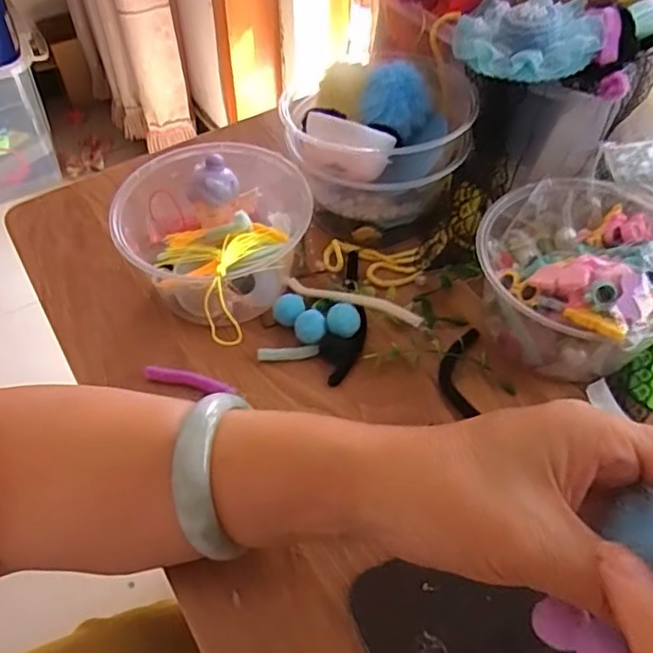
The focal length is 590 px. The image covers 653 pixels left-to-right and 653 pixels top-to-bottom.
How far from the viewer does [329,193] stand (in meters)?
0.40

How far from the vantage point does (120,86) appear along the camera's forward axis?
1363mm

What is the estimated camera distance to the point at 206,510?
0.23 m

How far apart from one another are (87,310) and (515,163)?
285mm

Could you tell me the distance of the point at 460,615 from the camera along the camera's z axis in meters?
0.26

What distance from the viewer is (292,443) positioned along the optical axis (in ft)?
0.75

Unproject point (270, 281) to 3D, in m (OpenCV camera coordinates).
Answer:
(-0.035, -0.028, 0.372)

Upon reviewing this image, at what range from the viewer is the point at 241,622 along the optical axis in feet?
0.86

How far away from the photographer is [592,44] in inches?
13.16

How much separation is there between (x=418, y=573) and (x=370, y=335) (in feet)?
0.44

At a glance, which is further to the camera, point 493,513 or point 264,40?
point 264,40

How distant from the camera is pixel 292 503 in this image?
223mm

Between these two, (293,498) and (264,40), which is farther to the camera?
(264,40)

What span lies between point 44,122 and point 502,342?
1397 mm

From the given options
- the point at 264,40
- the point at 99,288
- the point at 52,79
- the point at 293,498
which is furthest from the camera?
the point at 52,79

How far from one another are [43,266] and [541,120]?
1.067 feet

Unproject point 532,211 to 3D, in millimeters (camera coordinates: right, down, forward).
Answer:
(117, -66, 355)

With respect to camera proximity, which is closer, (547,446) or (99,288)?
(547,446)

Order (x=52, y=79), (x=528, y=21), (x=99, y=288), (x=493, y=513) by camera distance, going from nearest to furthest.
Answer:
(x=493, y=513)
(x=528, y=21)
(x=99, y=288)
(x=52, y=79)

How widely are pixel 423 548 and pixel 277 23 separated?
4.142ft

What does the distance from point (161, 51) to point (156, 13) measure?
0.253ft

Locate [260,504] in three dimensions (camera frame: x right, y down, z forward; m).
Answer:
(-0.026, 0.069, 0.226)

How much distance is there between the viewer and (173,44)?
4.149 feet
